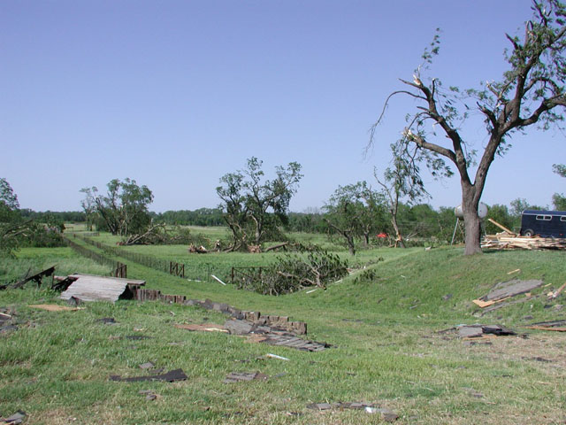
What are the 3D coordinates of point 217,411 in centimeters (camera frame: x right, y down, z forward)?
(-67, 202, 511)

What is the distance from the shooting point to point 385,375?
276 inches

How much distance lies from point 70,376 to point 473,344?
7713 mm

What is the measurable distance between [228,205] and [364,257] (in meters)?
35.3

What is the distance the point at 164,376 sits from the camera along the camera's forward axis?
643 cm

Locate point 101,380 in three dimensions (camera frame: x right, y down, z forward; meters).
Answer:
(-2.26, 2.08, 6.22)

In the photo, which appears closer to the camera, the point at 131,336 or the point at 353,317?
the point at 131,336

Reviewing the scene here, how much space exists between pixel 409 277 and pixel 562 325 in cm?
937

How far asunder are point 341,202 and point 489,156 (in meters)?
38.0

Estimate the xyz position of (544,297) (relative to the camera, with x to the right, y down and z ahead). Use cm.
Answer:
(791, 256, 1516)

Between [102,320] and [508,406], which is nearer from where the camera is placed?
[508,406]

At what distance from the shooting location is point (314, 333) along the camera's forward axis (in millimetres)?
11680

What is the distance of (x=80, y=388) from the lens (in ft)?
18.9

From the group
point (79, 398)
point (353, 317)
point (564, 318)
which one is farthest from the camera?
point (353, 317)

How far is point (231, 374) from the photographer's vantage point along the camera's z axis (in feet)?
21.7

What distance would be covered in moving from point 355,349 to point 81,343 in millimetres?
4920

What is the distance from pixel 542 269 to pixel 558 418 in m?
13.6

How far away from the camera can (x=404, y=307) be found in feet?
60.5

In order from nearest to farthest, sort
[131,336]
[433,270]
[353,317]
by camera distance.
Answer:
[131,336], [353,317], [433,270]

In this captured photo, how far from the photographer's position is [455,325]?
523 inches

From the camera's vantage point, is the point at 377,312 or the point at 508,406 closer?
the point at 508,406

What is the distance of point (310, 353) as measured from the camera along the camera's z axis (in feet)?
28.1

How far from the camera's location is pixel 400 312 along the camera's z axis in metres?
18.1
